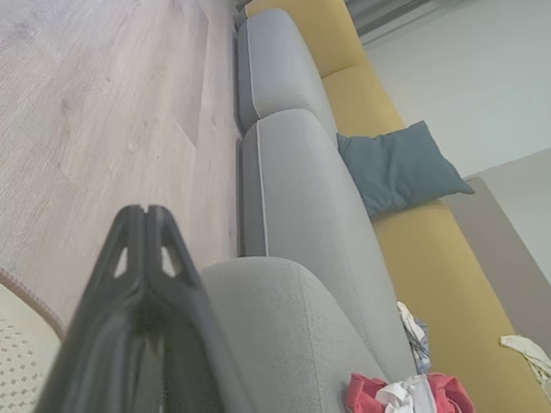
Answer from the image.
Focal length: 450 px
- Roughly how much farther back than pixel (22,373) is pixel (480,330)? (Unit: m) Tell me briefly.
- Pixel (480,330) is 1.20 m farther back.
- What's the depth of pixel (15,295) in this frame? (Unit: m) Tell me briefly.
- It's 0.42 m away.
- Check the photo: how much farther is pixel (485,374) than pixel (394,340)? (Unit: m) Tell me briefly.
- Looks like 0.24 m.
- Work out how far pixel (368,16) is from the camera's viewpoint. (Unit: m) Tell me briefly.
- Estimated at 3.85 m.
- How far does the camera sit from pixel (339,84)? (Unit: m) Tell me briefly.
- Its depth is about 2.99 m.
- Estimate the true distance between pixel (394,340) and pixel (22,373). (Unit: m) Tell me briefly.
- It comes to 1.05 m.
